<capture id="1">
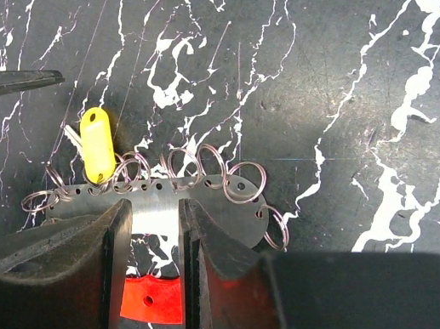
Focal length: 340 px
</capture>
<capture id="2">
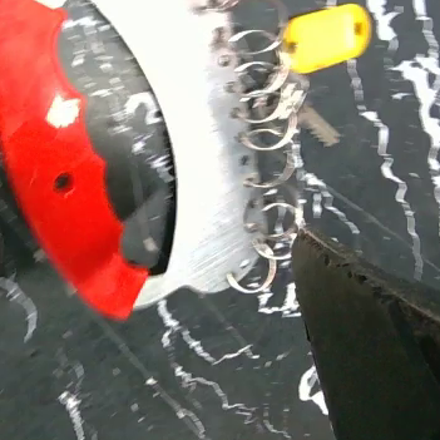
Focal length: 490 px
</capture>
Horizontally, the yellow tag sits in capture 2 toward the right.
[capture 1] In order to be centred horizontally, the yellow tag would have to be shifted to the right.
